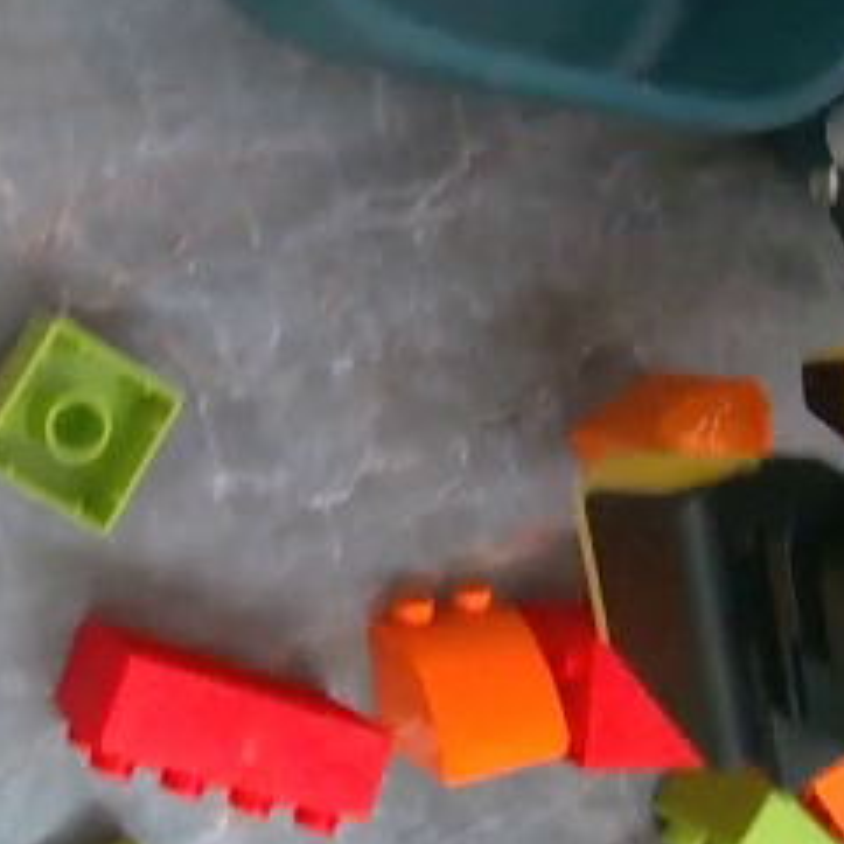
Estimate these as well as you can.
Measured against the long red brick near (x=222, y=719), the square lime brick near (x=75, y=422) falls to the left in the image.
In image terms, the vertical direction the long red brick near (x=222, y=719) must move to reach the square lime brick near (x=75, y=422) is up.
